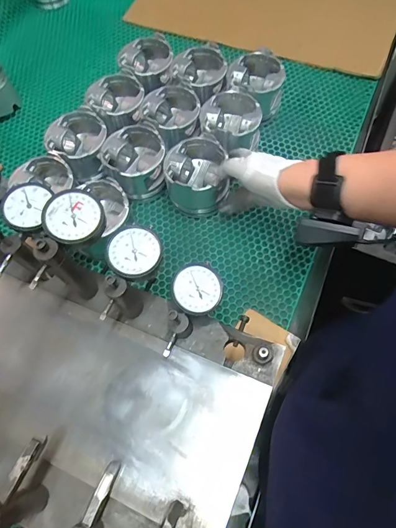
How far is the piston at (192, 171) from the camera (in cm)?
60.0
